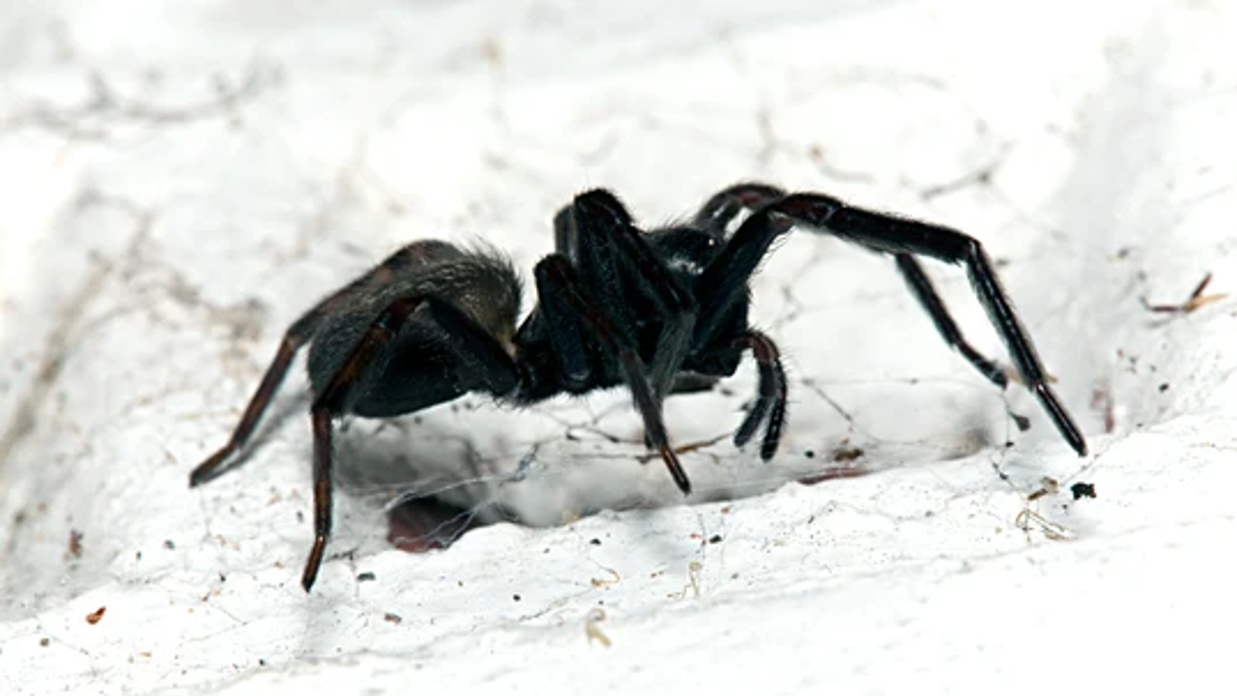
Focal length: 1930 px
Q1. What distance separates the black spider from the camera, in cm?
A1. The camera is 6.5 cm from the black spider.

